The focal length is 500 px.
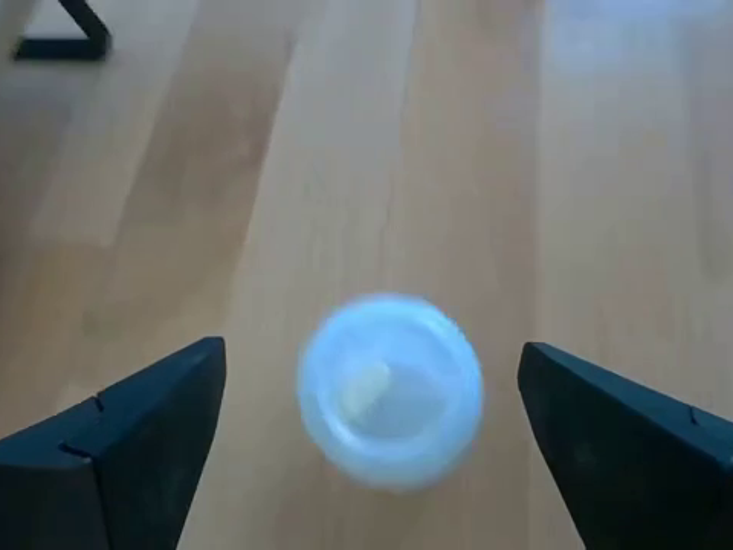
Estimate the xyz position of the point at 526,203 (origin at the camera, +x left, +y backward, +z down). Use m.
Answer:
(-0.049, -0.159, -0.022)

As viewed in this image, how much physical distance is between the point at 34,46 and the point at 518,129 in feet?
0.660

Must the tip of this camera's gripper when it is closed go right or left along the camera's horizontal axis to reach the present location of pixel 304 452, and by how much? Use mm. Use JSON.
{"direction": "left", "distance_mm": 19}

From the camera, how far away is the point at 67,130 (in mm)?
186

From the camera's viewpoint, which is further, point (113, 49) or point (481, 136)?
point (113, 49)

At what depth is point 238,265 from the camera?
0.518ft

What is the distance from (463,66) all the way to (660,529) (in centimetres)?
15.7

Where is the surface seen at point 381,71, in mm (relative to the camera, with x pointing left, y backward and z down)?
(-5, -184, -75)

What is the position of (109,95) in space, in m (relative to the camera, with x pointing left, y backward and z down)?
(0.104, -0.191, -0.072)

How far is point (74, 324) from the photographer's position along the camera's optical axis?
0.505 ft

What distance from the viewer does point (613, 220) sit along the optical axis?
0.154 meters

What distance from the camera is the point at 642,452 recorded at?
2.91 inches

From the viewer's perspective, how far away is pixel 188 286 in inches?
6.15

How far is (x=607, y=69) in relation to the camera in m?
0.176

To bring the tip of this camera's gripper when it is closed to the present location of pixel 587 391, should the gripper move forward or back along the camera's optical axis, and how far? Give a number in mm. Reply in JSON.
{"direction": "back", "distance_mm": 24}

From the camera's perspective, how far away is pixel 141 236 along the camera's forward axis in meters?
0.165

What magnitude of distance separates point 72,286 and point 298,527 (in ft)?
0.353

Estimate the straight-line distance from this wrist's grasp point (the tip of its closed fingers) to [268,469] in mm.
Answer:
50

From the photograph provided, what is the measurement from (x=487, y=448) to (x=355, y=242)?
2.81 inches

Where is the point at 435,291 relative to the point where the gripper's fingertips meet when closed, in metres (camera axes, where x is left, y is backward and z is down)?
(-0.019, -0.040, -0.015)

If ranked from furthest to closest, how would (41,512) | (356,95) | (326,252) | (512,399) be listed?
(356,95)
(326,252)
(512,399)
(41,512)

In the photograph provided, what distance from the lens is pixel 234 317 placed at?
0.151m

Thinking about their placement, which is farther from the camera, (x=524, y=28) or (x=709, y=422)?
(x=524, y=28)

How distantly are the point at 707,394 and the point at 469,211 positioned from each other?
0.263 feet

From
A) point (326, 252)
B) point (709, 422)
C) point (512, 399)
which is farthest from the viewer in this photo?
point (326, 252)

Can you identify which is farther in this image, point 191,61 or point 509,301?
point 191,61

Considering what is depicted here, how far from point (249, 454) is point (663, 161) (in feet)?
0.505
